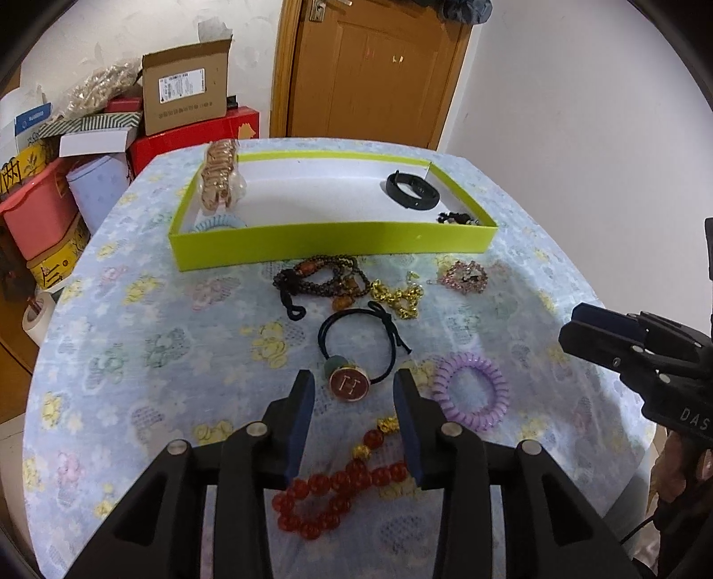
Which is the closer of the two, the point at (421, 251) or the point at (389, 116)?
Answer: The point at (421, 251).
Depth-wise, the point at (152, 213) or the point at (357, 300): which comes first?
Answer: The point at (357, 300).
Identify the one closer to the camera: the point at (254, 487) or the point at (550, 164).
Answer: The point at (254, 487).
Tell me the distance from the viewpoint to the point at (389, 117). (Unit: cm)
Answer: 100.3 centimetres.
